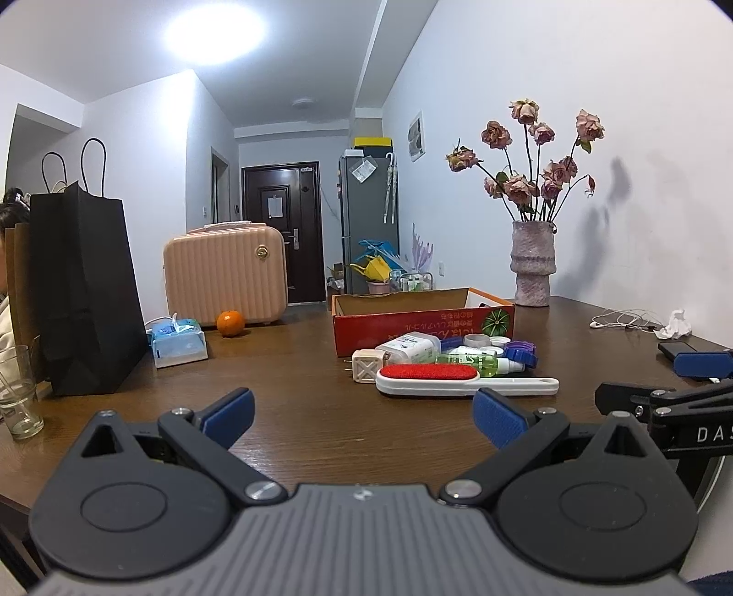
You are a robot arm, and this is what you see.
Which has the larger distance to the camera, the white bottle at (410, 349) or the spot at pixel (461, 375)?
white bottle at (410, 349)
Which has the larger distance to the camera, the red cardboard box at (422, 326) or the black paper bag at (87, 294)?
red cardboard box
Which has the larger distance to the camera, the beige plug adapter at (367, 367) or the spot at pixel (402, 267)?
spot at pixel (402, 267)
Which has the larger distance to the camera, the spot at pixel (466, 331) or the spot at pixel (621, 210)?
spot at pixel (621, 210)
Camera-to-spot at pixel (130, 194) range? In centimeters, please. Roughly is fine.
249
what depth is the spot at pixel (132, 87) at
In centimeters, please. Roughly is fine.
228
